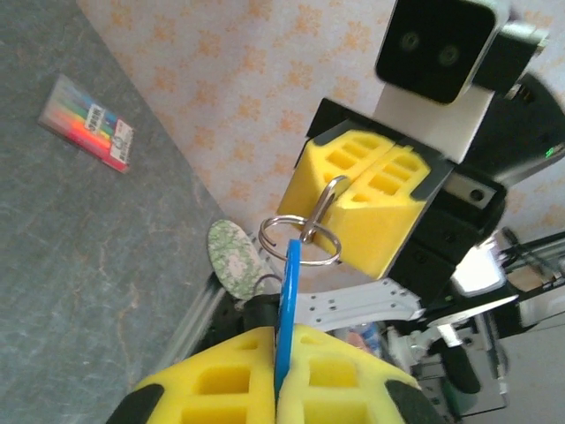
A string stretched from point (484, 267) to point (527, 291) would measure 0.279 m.
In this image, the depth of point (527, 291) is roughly 0.581 m.
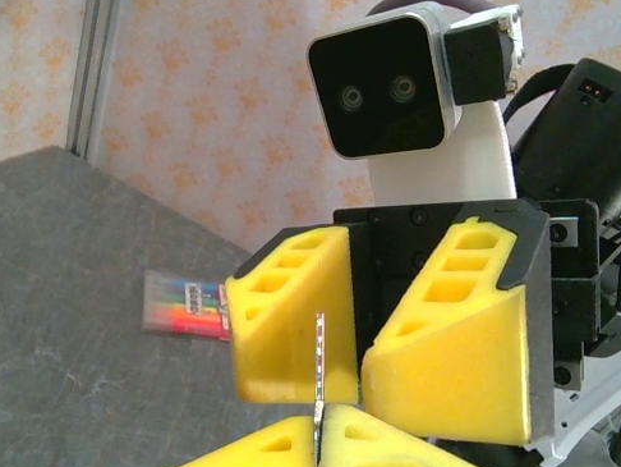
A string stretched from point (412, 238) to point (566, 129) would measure 0.094 m.
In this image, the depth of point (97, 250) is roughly 0.691 m.
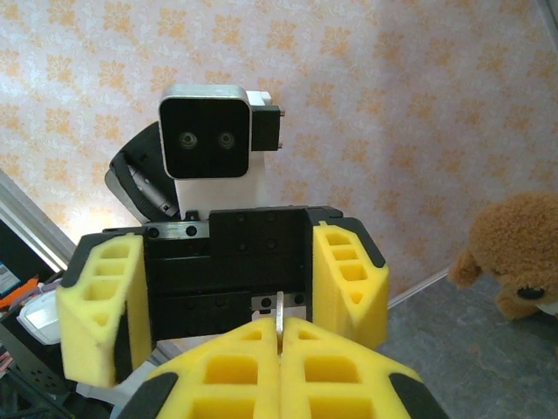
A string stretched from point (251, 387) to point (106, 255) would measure 0.105 m.
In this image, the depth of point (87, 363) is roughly 0.107 m.
